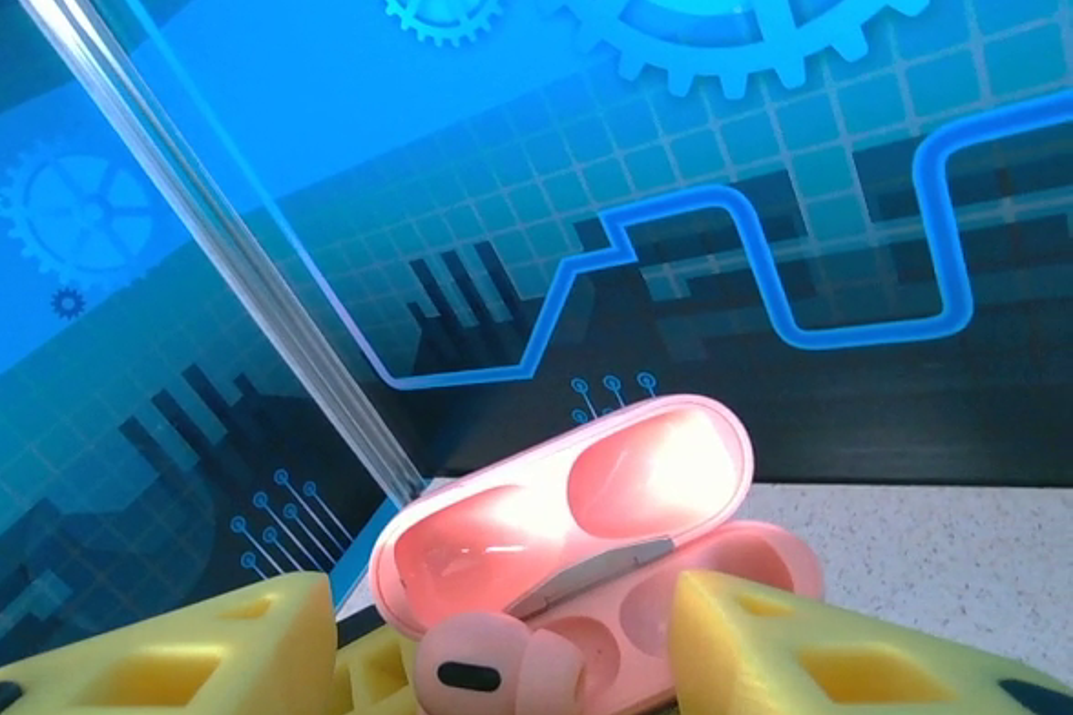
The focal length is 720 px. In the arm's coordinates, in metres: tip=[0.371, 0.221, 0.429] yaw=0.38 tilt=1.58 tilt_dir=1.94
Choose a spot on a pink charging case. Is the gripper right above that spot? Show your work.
Pink charging case: at (572, 537)
Where the gripper would land: (510, 619)
Error right in the picture ≈ 0.010 m
Error up in the picture ≈ 0.011 m
Picture right, in the arm's axes = (cos(yaw), sin(yaw)) = (cos(0.38), sin(0.38)) = (0.929, 0.371)
Picture up, in the arm's axes = (-sin(yaw), cos(yaw)) = (-0.371, 0.929)
Move = error right · picture right + error up · picture up = 0.010 · (0.929, 0.371) + 0.011 · (-0.371, 0.929) = (0.005, 0.014) m
New position = tip + move = (0.371, 0.221) + (0.005, 0.014) = (0.376, 0.235) m
Length of the move = √(0.005² + 0.014²) = 0.015 m
Lined up (within 0.02 m)? 0.015 < 0.02, so yes
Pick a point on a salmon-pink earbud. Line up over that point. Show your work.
Salmon-pink earbud: at (495, 677)
Where the gripper would land: (510, 619)
Error right in the picture ≈ -0.004 m
Error up in the picture ≈ -0.006 m
Picture right, in the arm's axes = (cos(yaw), sin(yaw)) = (cos(0.38), sin(0.38)) = (0.929, 0.371)
Picture up, in the arm's axes = (-sin(yaw), cos(yaw)) = (-0.371, 0.929)
Move = error right · picture right + error up · picture up = -0.004 · (0.929, 0.371) + (-0.006) · (-0.371, 0.929) = (-0.001, -0.007) m
New position = tip + move = (0.371, 0.221) + (-0.001, -0.007) = (0.370, 0.214) m
Length of the move = √((-0.001)² + (-0.007)²) = 0.007 m
Lined up already (within 0.02 m)? 0.007 < 0.02, so yes
